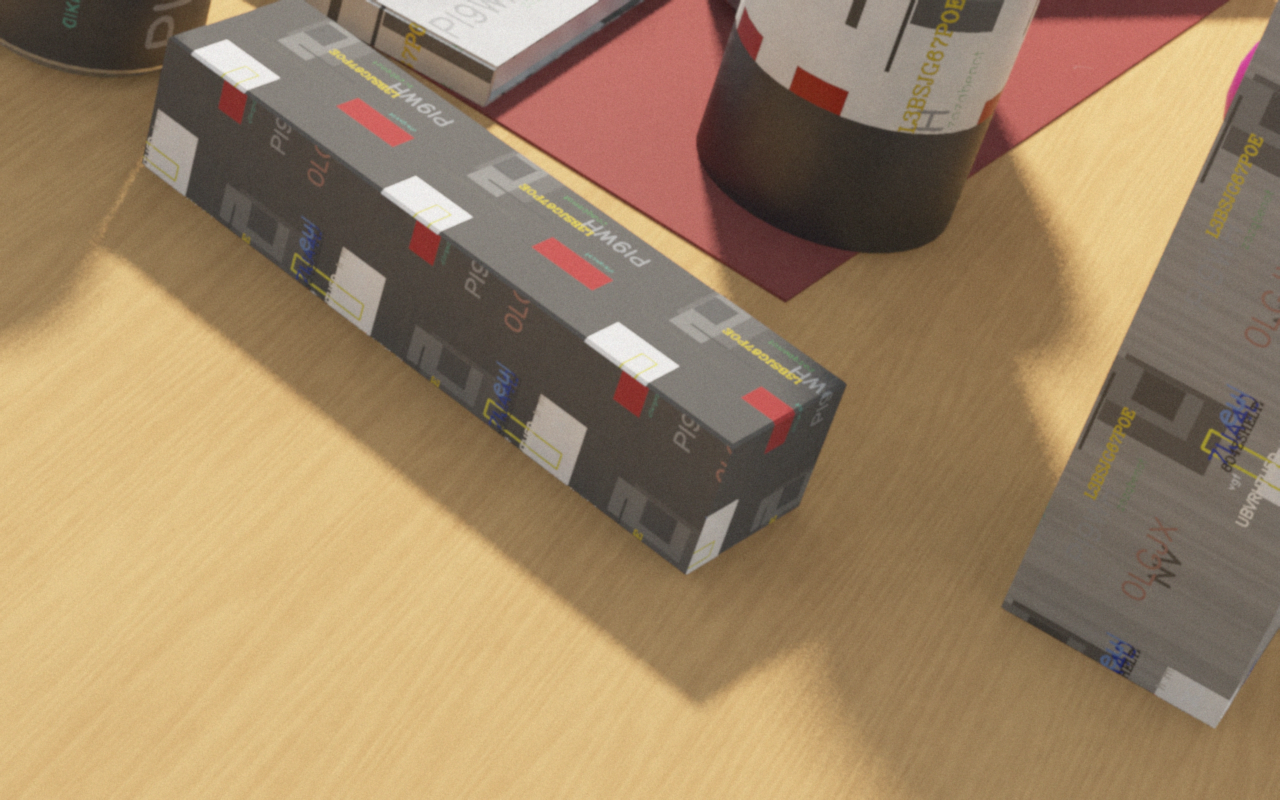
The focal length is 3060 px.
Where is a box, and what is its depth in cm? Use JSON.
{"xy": [492, 279], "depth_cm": 71.4}
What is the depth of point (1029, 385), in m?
0.81
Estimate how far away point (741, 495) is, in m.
0.70
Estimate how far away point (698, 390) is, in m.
0.70
